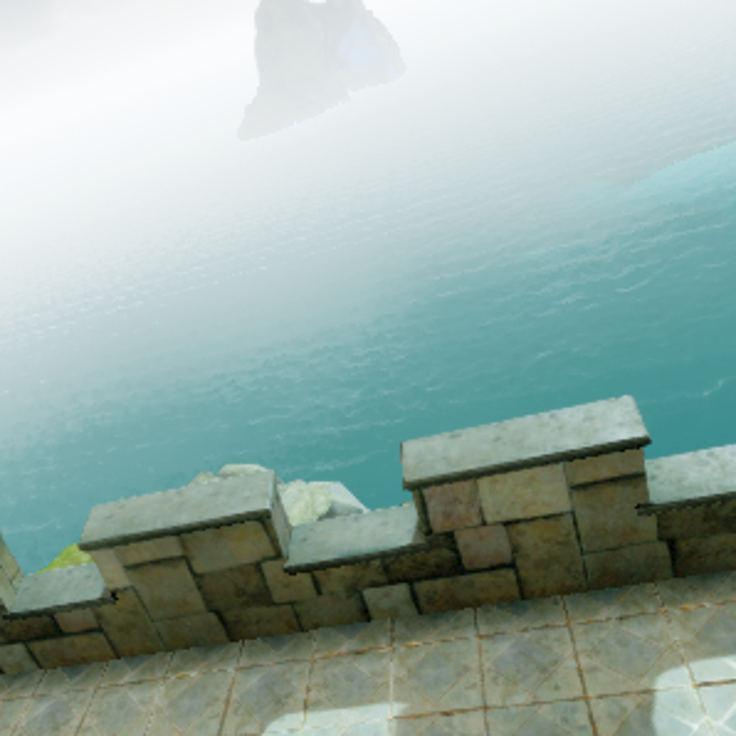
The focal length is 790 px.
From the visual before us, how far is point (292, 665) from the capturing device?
28.0 ft

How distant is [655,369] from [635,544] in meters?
60.4

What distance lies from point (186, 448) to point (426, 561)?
61.8 meters

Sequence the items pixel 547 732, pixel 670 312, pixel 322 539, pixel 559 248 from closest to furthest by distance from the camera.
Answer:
pixel 547 732, pixel 322 539, pixel 670 312, pixel 559 248

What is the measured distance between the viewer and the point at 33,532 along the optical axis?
6146cm

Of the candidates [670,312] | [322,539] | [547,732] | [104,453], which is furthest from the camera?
[104,453]

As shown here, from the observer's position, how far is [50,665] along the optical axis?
948 cm

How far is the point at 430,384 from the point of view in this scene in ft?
203

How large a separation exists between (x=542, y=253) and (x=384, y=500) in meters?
36.9

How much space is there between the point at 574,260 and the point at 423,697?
72088mm

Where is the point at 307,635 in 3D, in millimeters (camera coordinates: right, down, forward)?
(-737, 3159, 8929)

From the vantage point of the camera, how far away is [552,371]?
2697 inches

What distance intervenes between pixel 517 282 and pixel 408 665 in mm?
71848

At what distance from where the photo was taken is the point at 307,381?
262ft

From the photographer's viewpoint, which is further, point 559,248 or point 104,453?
point 559,248

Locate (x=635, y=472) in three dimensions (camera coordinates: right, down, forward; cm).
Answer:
(254, 107, 792)

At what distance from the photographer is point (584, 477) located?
7.97 m

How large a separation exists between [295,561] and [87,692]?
10.3 ft

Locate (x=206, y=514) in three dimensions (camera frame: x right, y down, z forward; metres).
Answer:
(-1.81, 1.64, 8.40)

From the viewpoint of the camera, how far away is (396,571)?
857 cm

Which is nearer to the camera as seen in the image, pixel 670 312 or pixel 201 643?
pixel 201 643

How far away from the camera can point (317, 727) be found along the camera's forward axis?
7.67 metres
